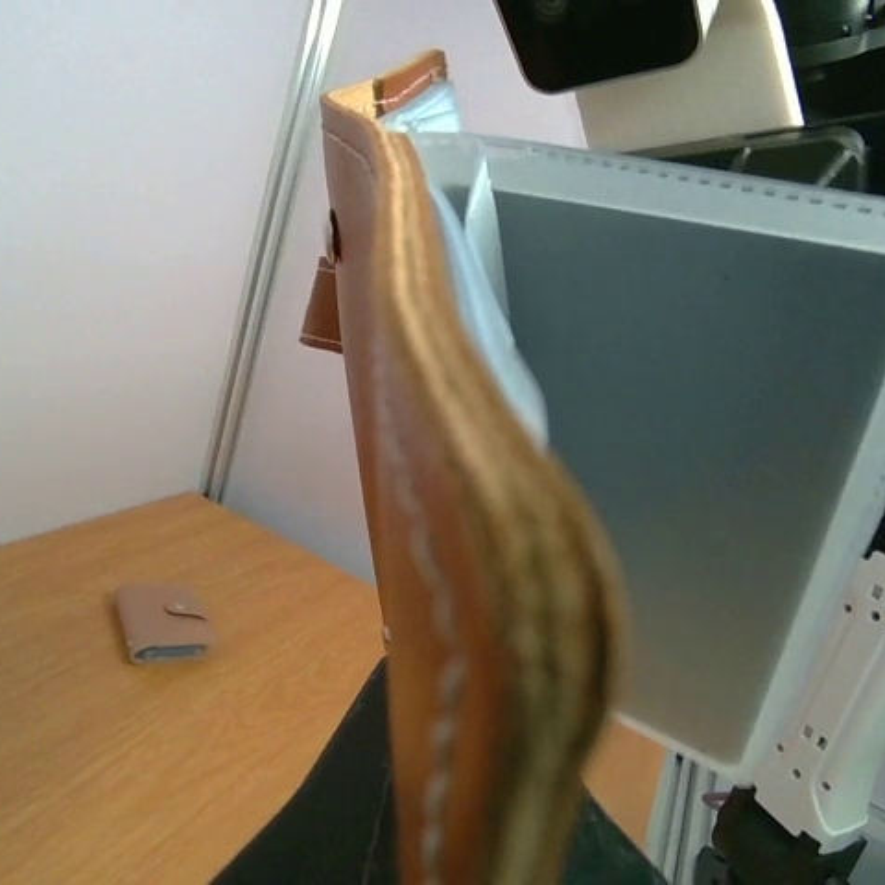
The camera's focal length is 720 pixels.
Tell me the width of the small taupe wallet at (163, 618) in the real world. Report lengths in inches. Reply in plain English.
The physical width of the small taupe wallet at (163, 618) comes out to 3.1 inches.
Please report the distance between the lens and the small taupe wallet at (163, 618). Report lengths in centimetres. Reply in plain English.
The camera sees the small taupe wallet at (163, 618) at a depth of 70.5 centimetres.
